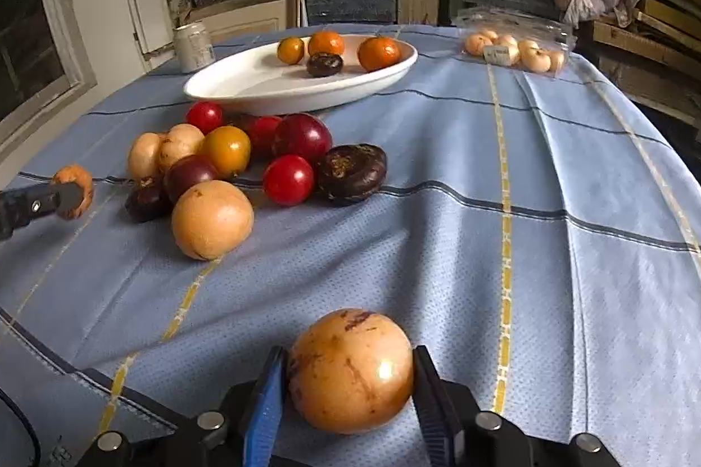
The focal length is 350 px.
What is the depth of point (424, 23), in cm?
111.0
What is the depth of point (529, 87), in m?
0.321
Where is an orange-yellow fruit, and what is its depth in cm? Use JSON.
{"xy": [351, 362], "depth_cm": 9.7}
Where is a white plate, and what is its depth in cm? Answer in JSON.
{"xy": [251, 81], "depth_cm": 36.8}
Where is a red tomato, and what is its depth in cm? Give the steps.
Pixel: (289, 180)
Opposite edges: (270, 198), (307, 161)
Size in the image = √((307 - 270)² + (198 - 161)²) = 52 px
Physical size ≈ 3.0 cm
Distance = focal length · physical size / size in the image = 350 · 3.0 / 52 = 20.2 cm
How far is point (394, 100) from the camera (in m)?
0.295
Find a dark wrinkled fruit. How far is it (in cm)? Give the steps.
Pixel: (348, 172)
Opposite edges: (317, 177), (386, 171)
Size in the image = √((386 - 317)² + (177 - 171)²) = 69 px
Physical size ≈ 4.0 cm
Distance = focal length · physical size / size in the image = 350 · 4.0 / 69 = 20.3 cm
